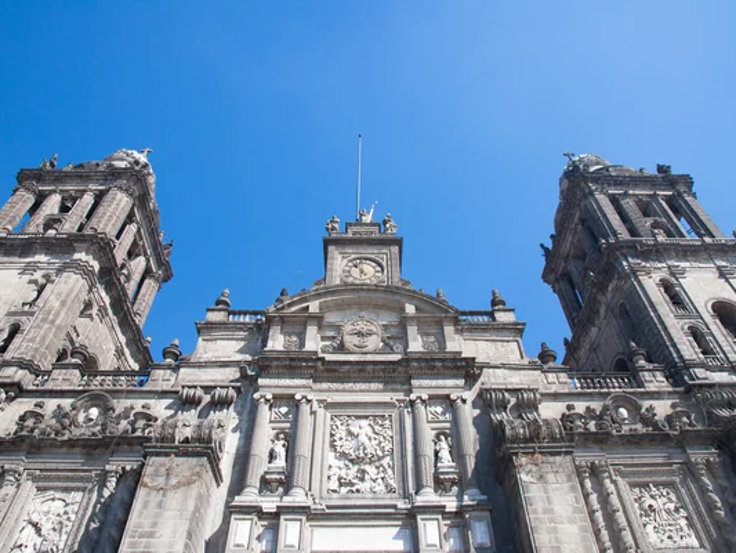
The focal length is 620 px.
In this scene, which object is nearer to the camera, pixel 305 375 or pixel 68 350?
pixel 305 375

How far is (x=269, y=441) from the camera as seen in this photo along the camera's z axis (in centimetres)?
1776

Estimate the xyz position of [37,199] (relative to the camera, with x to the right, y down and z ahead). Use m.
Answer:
(-15.35, -3.57, 29.49)

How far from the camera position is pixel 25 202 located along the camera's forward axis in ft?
94.1

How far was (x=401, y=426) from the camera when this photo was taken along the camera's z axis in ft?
59.3

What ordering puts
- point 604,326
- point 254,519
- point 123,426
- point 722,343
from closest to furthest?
point 254,519, point 123,426, point 722,343, point 604,326

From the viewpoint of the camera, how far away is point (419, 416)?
1815 centimetres

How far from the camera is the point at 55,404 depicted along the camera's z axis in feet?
64.0

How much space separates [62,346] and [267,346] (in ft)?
26.9

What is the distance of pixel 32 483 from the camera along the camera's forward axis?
17.2 metres

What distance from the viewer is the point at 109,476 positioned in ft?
55.6

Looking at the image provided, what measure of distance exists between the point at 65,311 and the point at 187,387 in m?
6.82

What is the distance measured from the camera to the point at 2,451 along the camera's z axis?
1756cm

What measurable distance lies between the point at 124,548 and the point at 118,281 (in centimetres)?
1465

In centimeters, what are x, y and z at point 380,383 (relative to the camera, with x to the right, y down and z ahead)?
(39, 331, 1928)

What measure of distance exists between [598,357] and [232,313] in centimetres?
1632

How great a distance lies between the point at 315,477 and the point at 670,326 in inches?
550

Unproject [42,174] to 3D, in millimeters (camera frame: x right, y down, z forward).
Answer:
(-15430, -4807, 30010)

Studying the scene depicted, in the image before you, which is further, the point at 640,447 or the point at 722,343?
the point at 722,343

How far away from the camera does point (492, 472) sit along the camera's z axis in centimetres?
1701

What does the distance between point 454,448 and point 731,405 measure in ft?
29.3

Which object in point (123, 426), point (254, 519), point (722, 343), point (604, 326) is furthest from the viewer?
point (604, 326)

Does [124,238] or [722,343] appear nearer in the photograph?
[722,343]
